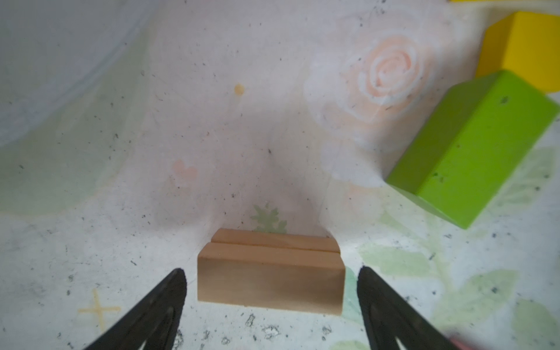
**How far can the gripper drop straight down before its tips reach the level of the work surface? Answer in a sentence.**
The fingertips are 3.4 cm off the work surface.

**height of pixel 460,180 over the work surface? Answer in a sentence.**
Pixel 460,180 is 3.0 cm above the work surface.

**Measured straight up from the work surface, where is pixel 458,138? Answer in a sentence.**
Measured up from the work surface, pixel 458,138 is at 2.9 cm.

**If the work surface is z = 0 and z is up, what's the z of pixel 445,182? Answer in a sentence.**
Measured up from the work surface, pixel 445,182 is at 3.0 cm.

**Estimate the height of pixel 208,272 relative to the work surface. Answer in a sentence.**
Pixel 208,272 is 3.1 cm above the work surface.

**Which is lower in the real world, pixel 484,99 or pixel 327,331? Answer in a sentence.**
The one that's lower is pixel 327,331.

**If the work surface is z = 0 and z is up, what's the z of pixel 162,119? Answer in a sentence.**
Pixel 162,119 is 0.0 cm above the work surface.

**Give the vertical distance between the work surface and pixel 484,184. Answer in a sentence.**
Measured up from the work surface, pixel 484,184 is at 3.0 cm.

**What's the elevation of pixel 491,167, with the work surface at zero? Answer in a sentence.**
Relative to the work surface, the height of pixel 491,167 is 3.0 cm.

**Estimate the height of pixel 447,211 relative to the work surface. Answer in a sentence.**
Relative to the work surface, the height of pixel 447,211 is 3.0 cm.

